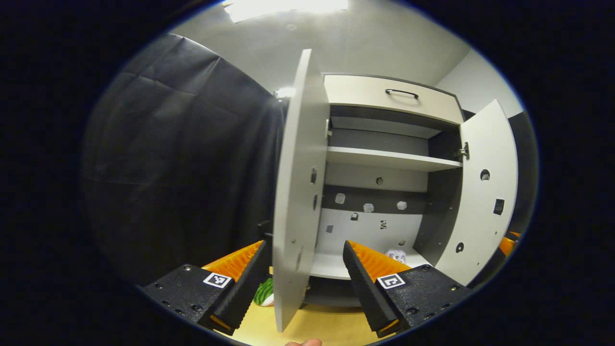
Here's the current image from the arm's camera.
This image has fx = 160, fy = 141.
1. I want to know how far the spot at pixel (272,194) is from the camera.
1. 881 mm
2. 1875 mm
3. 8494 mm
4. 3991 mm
1.
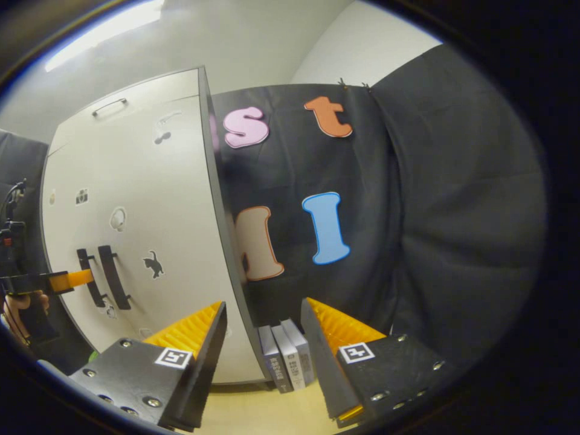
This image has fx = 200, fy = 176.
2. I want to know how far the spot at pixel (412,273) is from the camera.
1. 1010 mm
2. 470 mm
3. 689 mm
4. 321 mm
3.
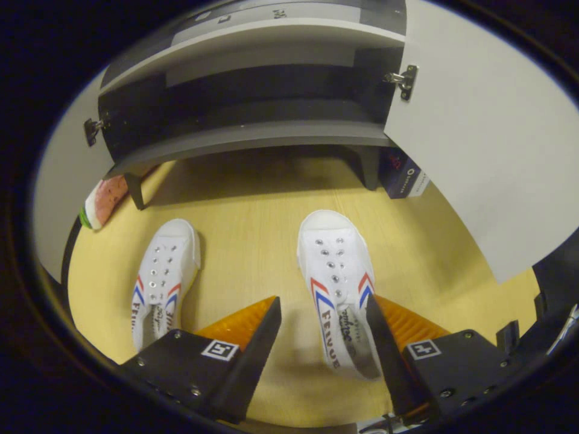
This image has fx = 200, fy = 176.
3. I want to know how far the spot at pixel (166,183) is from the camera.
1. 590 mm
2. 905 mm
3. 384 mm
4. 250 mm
3.
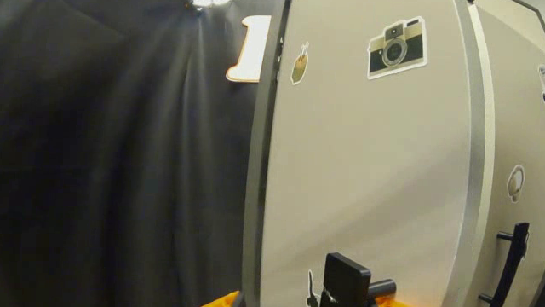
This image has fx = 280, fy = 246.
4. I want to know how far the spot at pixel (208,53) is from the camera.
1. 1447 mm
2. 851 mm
2.
